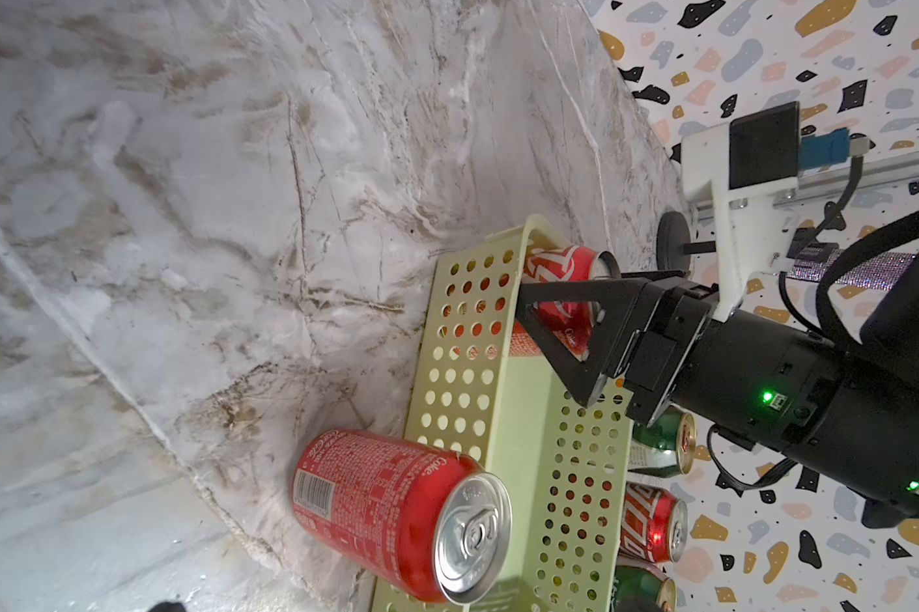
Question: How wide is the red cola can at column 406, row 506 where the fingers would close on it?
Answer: 6.1 centimeters

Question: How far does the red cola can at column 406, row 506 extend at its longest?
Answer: 11.9 centimeters

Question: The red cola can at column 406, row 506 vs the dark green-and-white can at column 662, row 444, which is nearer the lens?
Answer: the red cola can

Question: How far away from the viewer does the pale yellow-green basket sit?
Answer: 25.9 centimeters

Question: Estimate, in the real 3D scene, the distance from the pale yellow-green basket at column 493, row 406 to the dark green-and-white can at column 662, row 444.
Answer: 23.0 centimeters

